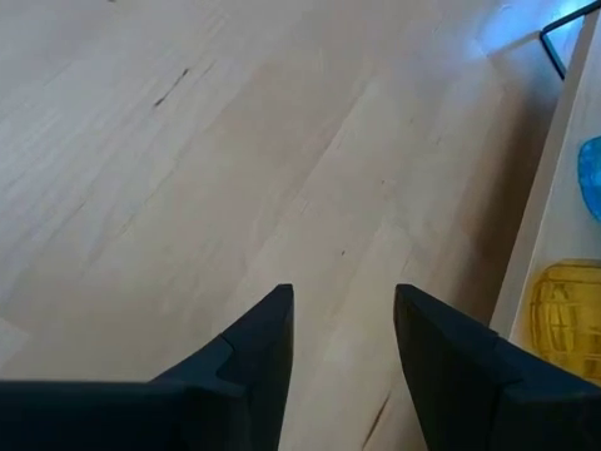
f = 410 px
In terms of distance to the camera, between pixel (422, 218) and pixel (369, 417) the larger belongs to pixel (422, 218).
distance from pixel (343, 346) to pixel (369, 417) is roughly 4 cm
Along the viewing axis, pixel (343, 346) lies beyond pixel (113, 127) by 5 cm.
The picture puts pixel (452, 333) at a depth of 8 cm.
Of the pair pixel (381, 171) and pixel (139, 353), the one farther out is pixel (381, 171).
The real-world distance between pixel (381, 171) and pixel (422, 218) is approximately 4 cm.
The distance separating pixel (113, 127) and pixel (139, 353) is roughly 8 cm.
